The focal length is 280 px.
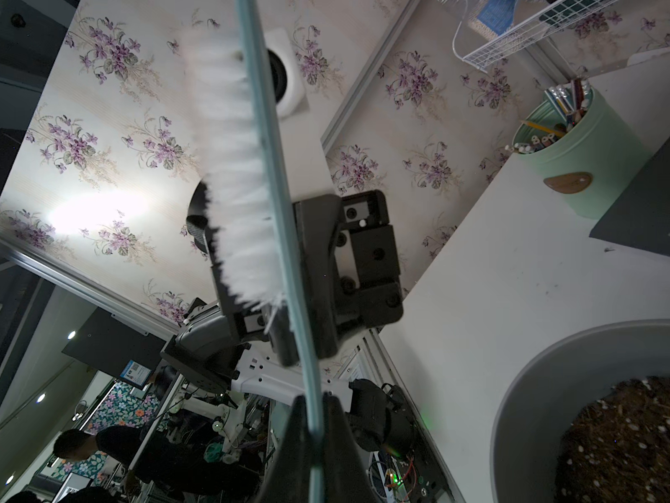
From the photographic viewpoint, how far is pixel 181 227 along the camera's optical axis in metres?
0.68

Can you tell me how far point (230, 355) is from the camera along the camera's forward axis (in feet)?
1.35

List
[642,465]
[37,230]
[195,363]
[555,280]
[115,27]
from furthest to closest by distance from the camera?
[37,230], [115,27], [555,280], [195,363], [642,465]

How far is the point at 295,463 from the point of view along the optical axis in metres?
0.07

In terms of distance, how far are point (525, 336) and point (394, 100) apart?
1.746 feet

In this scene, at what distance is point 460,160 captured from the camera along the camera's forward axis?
0.75 m

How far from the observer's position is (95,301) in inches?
26.69

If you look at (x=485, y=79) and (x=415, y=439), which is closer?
(x=415, y=439)

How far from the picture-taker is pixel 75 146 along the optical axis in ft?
1.96

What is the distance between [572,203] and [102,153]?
92.7 cm

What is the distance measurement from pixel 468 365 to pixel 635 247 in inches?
10.13

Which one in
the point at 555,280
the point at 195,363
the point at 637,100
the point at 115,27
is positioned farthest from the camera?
the point at 115,27

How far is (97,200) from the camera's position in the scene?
0.63 metres

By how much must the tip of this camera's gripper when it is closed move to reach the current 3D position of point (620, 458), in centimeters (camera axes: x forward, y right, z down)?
(15.3, 23.5, 10.4)

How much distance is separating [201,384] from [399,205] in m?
0.59

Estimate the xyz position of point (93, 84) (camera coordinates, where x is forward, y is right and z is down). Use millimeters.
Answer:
(575, -536, -344)

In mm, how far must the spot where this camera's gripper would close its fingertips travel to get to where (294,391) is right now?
372

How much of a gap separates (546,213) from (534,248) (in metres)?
0.07

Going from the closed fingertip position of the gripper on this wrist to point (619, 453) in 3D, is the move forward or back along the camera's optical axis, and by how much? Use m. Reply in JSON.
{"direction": "forward", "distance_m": 0.154}

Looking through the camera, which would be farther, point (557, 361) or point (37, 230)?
point (37, 230)

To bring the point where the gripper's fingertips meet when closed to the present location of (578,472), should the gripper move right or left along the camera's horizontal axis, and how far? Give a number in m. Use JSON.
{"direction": "right", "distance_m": 0.218}

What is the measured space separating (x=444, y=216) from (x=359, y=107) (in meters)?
0.34

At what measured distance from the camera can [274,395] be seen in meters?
0.42

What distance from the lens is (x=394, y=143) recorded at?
2.336 ft

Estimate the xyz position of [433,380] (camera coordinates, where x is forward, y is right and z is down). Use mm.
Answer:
(535, 177, 219)

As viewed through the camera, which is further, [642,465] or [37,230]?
[37,230]

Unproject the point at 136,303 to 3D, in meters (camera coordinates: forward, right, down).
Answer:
(0.715, -0.539, 0.131)
